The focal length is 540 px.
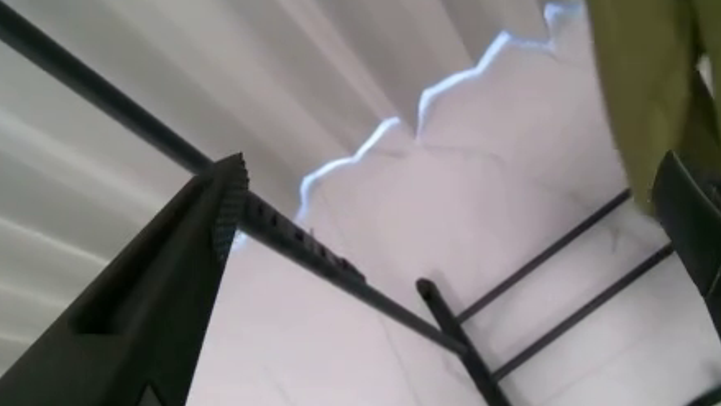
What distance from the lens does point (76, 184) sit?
4.126 feet

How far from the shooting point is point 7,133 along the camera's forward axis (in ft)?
3.61

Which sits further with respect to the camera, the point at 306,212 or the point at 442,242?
the point at 306,212

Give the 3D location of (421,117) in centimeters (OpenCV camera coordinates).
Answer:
(16.8, -23.2, 143.8)

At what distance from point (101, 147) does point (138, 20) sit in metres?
0.30

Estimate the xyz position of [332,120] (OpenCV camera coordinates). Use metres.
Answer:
(-0.069, -0.213, 1.394)

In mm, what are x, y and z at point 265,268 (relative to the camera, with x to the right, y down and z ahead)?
(-250, 175, 1466)

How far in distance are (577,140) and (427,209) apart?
0.39 metres

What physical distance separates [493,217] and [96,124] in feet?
2.86

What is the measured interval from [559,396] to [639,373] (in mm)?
151

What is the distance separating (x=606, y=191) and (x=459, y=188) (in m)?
0.34

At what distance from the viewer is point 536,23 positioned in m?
1.32

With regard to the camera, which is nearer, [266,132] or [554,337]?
[554,337]

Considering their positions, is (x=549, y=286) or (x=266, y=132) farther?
(x=266, y=132)

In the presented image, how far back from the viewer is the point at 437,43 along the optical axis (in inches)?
52.38

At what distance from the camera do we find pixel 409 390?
1.13 metres

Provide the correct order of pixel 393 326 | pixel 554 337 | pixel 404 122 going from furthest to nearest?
pixel 404 122
pixel 393 326
pixel 554 337

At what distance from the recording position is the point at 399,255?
4.209ft

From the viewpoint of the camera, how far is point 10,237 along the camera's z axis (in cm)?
125.1

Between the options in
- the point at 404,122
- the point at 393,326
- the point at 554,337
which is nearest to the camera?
the point at 554,337

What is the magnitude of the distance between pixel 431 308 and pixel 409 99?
562mm

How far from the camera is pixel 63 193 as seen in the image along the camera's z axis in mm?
1257

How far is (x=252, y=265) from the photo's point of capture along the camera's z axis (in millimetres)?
1494
